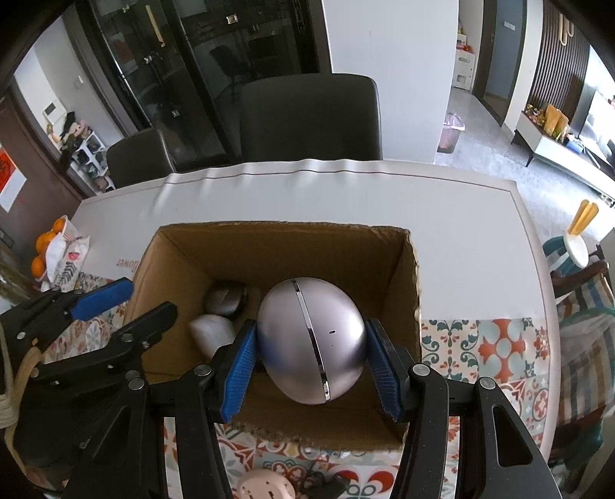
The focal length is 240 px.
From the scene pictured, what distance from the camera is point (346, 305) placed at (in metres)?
0.105

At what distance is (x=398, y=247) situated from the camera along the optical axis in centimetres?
17.4

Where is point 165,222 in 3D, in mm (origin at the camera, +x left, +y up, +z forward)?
(296, 87, 412)

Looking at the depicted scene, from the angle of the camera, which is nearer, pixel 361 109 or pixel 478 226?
pixel 478 226

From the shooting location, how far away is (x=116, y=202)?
0.502 meters

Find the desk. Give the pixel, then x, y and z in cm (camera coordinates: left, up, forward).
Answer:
(461, 238), at (-22.7, 3.9, 30.4)

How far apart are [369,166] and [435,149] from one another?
106.0cm

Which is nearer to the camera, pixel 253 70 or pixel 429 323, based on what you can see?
pixel 429 323

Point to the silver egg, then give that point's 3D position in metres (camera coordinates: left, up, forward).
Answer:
[310,340], at (0.000, -0.031, 0.093)

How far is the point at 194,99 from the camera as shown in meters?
1.079

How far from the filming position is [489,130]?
4.955 feet

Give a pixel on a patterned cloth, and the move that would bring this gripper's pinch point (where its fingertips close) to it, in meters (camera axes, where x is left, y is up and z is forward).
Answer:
(492,346), offset (-0.235, -0.069, 0.099)

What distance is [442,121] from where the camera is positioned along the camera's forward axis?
0.938 m

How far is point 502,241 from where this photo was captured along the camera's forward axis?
290 mm

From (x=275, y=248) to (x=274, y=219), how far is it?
0.584 ft

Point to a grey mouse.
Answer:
[226, 298]

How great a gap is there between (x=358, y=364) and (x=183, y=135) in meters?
1.876

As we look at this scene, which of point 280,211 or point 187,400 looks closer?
point 187,400

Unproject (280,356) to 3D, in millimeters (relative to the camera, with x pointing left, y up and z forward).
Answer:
(13, -39, 95)

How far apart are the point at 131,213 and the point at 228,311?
43.8cm

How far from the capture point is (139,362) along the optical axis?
87mm
